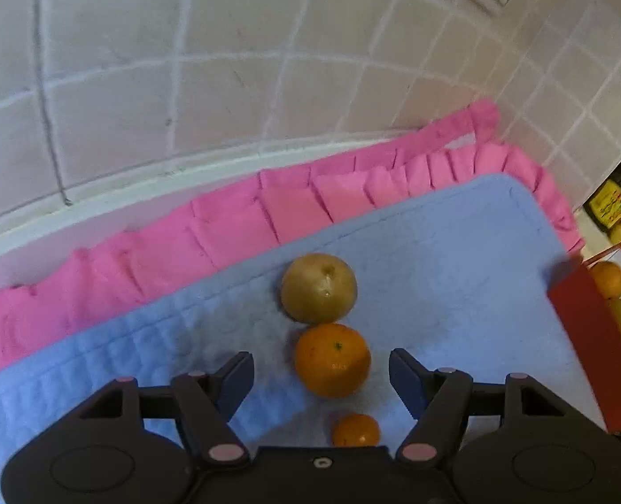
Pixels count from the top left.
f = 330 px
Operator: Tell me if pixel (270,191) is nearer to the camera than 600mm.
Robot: Yes
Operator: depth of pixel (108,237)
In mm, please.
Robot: Around 194mm
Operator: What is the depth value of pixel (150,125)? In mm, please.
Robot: Around 178mm
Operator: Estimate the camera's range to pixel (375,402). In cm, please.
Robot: Around 17.6cm
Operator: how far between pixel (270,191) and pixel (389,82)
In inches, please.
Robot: Around 5.9in
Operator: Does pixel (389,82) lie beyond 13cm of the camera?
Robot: Yes
